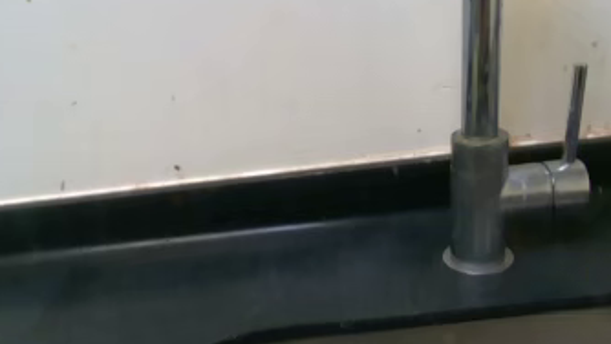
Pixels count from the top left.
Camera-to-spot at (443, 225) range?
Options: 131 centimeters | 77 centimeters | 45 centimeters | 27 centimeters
45 centimeters

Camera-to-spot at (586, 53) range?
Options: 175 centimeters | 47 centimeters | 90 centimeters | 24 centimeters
47 centimeters

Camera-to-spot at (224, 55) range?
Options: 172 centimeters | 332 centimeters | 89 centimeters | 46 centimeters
46 centimeters

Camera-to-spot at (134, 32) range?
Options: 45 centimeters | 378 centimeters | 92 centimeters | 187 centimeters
45 centimeters

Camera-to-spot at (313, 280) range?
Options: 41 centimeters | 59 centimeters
41 centimeters

